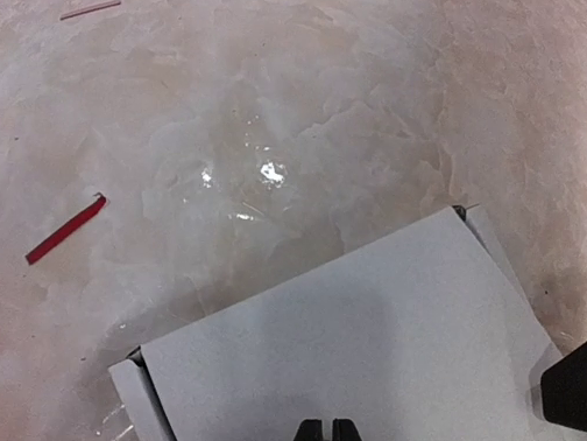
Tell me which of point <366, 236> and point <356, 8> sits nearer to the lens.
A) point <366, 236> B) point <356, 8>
A)
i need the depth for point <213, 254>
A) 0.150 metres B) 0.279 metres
A)
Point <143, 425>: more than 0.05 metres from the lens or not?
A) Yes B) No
A)
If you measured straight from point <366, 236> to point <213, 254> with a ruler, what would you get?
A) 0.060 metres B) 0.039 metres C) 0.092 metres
A)
